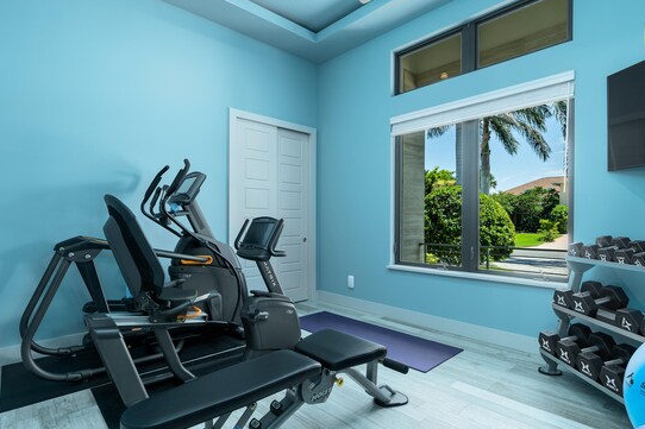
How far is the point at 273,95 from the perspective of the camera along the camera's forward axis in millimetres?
4481

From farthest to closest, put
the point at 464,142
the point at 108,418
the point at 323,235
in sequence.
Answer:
the point at 323,235
the point at 464,142
the point at 108,418

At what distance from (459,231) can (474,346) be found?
3.71 feet

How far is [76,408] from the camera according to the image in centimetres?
205

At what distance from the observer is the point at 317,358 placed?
178cm

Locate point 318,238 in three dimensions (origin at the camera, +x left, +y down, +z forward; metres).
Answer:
(0.06, 0.34, 4.90)

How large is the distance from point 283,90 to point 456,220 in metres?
2.70

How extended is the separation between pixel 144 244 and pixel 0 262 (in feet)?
6.21

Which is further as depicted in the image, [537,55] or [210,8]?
[210,8]

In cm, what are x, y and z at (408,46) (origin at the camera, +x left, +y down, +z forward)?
(-97, -188, 400)

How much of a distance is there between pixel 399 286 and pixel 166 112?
310 cm

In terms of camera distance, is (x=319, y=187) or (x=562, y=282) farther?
(x=319, y=187)

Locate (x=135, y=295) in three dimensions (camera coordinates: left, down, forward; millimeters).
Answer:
(1080, 470, 2018)

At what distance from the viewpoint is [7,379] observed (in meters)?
2.42

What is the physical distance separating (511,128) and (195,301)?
3.10 metres

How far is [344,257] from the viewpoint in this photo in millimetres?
4543

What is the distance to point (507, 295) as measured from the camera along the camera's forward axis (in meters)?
3.06

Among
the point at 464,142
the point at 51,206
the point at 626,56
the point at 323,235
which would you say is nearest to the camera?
the point at 626,56

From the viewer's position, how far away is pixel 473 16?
3409 mm

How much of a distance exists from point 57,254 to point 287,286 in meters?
2.65

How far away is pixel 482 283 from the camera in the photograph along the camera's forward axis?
325 centimetres

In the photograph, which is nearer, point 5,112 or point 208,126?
point 5,112

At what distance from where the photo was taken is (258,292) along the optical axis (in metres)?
2.56
